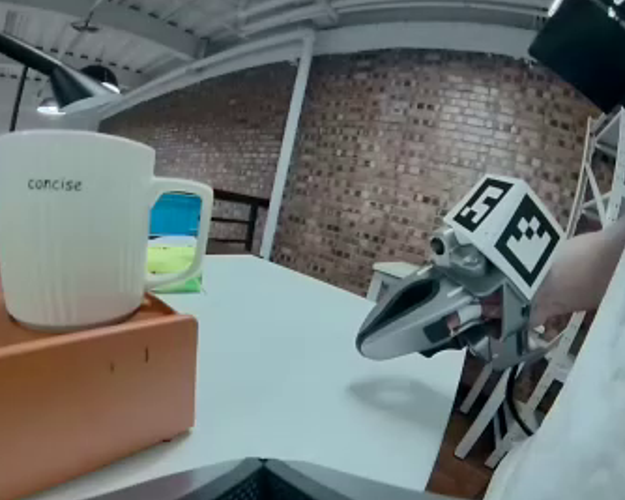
So is the ribbed mug near (70, 248) further from the camera than 0.7 ft, would you say?
(a) No
(b) Yes
Answer:
a
Please give distance of the ribbed mug near (70, 248) from the block near (49, 388).
Answer:
0.2 ft
What's the z-distance of point (487, 476) from the camera?
(a) 3.5 ft
(b) 10.3 ft
(c) 6.0 ft
(d) 17.7 ft
Answer:
a
Can you tell how far point (362, 163) is from the camera?
(a) 15.3 ft
(b) 30.5 ft
(c) 7.7 ft
(d) 3.9 ft
Answer:
c
